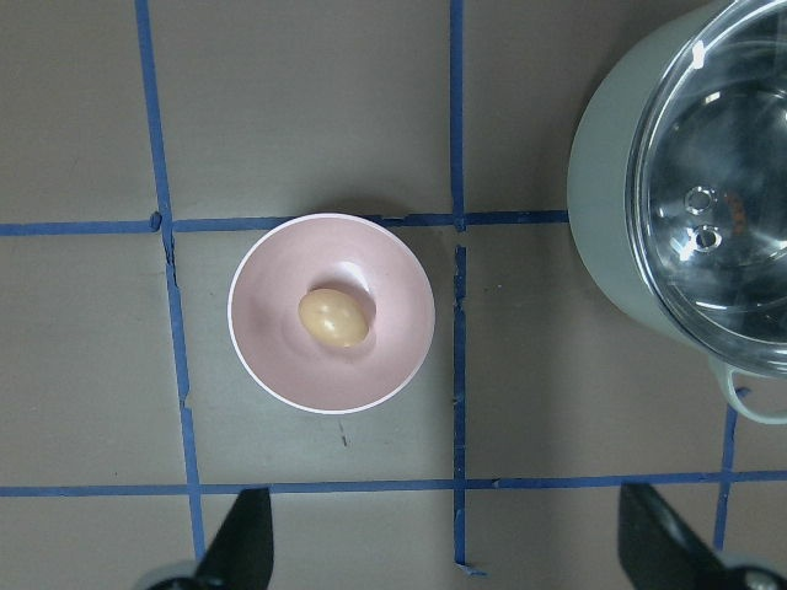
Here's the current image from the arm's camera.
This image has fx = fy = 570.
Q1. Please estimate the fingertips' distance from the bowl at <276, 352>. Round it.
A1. approx 0.31 m

